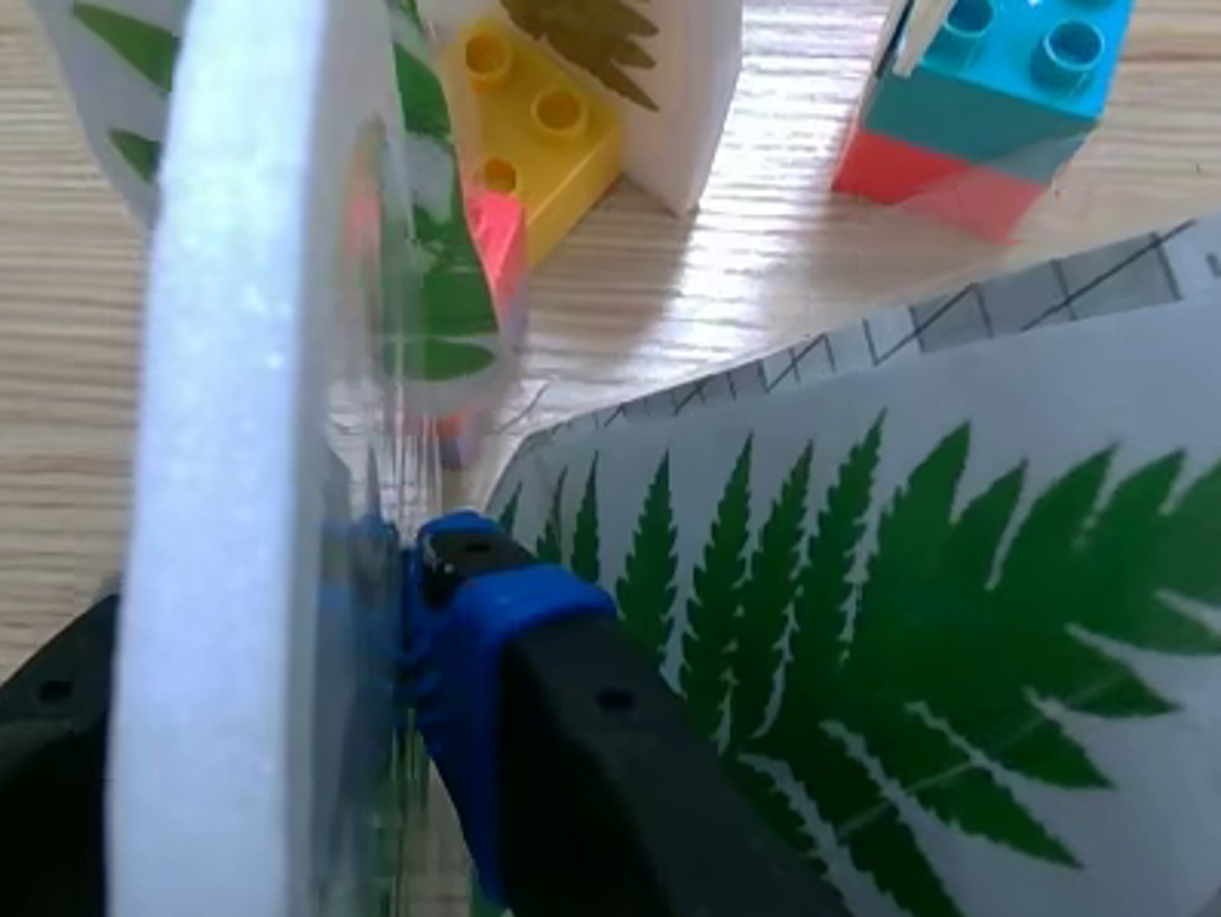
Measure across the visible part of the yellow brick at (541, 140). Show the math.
Real size ≈ 3.6 cm
Edges: (470, 25), (585, 210)
Size in pixels = √((585 - 470)² + (210 - 25)²) = 218 px
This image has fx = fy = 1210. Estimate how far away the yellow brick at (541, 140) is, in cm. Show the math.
Depth = focal length · real size / size in pixels = 1210 · 3.6 / 218 = 20.0 cm
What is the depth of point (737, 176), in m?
0.219
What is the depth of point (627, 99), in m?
0.195
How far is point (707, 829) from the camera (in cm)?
7.4
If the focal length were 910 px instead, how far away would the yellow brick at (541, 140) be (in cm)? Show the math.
Depth = focal length · real size / size in pixels = 910 · 3.6 / 218 = 15.0 cm
